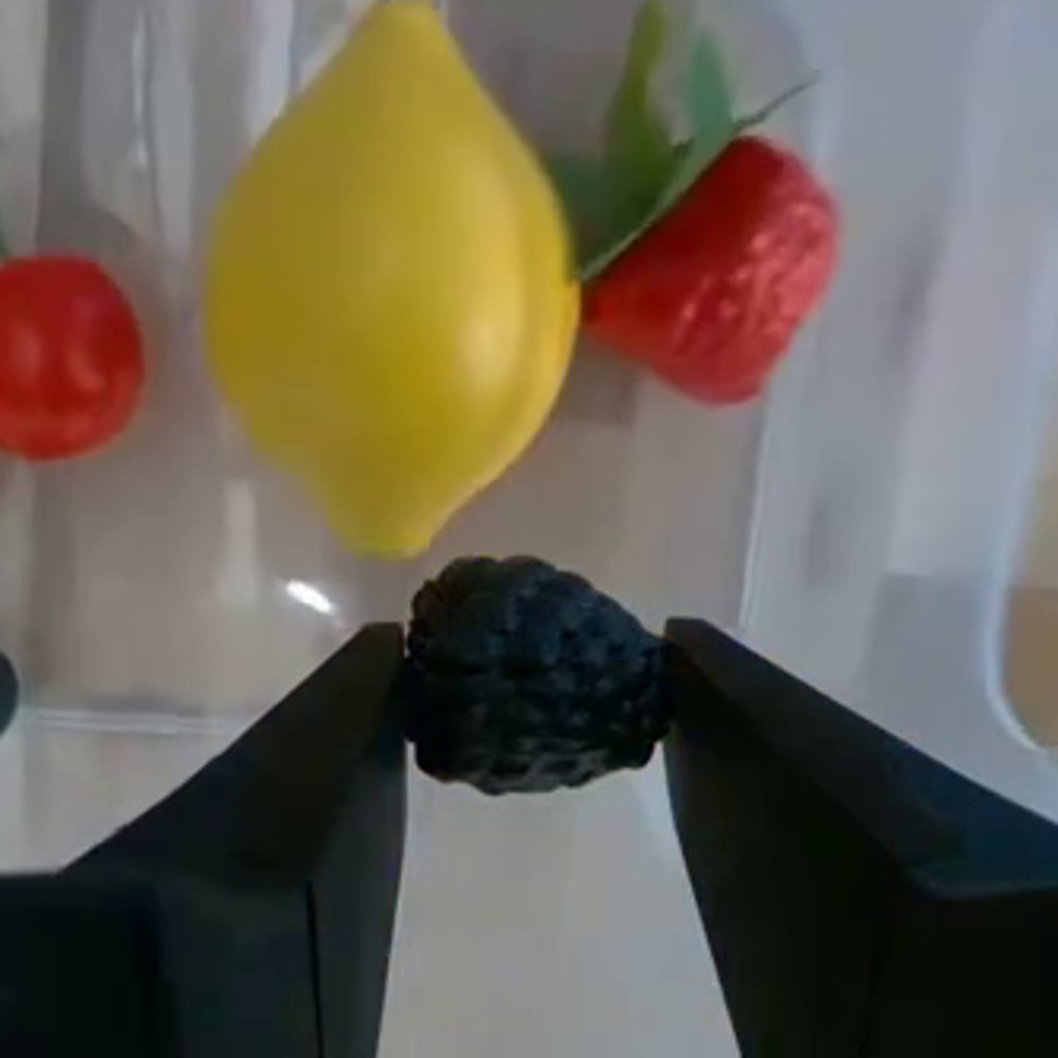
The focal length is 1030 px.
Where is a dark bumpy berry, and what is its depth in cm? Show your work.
Position in the image: (538, 683)
Edge pixels: (536, 560), (536, 791)
Size in pixels = 791 - 560 = 231 px
Actual size ≈ 2.2 cm
Distance = focal length * actual size / size in pixels = 1030 * 2.2 / 231 = 9.8 cm
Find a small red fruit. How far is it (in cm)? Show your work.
Position in the image: (39, 345)
Edge pixels: (29, 256), (57, 456)
Size in pixels = sqrt((57 - 29)^2 + (456 - 256)^2) = 202 px
Actual size ≈ 2.7 cm
Distance = focal length * actual size / size in pixels = 1030 * 2.7 / 202 = 13.8 cm
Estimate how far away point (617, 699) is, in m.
0.098
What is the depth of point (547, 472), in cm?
15.9
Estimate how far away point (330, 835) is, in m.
0.067
